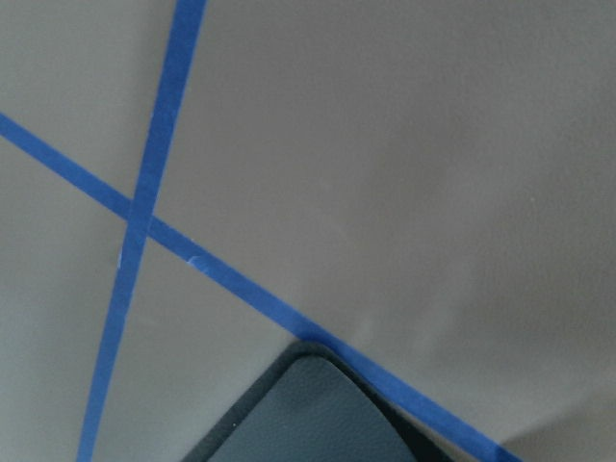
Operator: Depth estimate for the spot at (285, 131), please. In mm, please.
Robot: 139 millimeters.
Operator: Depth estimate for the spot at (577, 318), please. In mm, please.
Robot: 123 millimeters.
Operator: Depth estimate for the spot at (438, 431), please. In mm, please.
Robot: 154 millimeters.
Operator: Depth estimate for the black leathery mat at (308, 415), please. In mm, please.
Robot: 159 millimeters.
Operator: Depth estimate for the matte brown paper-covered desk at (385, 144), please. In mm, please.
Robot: 127 millimeters.
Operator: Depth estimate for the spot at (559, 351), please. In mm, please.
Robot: 128 millimeters.
